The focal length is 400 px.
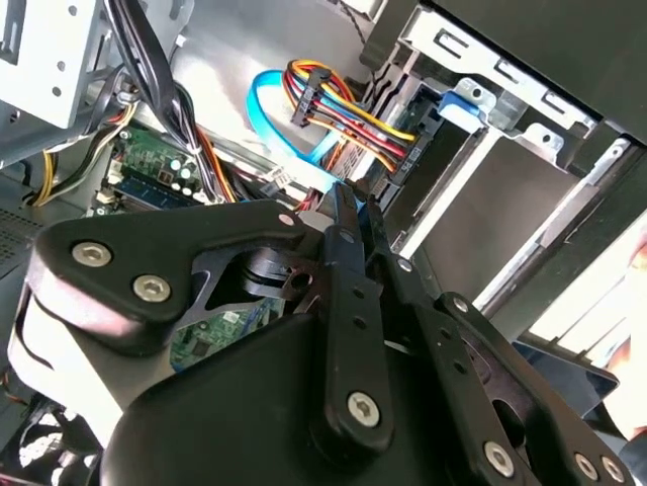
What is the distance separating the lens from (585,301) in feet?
1.294

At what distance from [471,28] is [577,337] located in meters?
0.400

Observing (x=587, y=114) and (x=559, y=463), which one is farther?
(x=587, y=114)

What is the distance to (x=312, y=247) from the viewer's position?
117 millimetres

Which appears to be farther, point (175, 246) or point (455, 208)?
point (455, 208)

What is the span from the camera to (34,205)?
318 mm

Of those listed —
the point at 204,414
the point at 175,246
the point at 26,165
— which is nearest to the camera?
the point at 204,414

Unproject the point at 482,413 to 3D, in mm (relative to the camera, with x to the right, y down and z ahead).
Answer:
(30, 32, 74)

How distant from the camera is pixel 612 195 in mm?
156

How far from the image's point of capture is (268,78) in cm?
17.6

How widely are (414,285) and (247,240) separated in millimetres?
52

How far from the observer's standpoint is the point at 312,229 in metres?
0.120

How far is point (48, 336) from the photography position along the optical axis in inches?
2.75

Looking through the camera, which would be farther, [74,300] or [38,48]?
[38,48]

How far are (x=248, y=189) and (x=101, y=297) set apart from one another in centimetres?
21.3

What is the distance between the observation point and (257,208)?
4.35 inches

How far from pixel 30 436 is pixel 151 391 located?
0.346m

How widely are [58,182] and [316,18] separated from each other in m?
0.240

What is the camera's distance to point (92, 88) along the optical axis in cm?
23.1

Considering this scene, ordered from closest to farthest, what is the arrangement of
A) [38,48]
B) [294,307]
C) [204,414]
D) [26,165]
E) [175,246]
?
[204,414] → [175,246] → [294,307] → [38,48] → [26,165]

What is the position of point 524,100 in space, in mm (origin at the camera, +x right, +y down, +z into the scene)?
(74, -51, 146)

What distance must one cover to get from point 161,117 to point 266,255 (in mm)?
166

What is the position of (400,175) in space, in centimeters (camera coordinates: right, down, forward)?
(3.3, -2.8, 17.0)
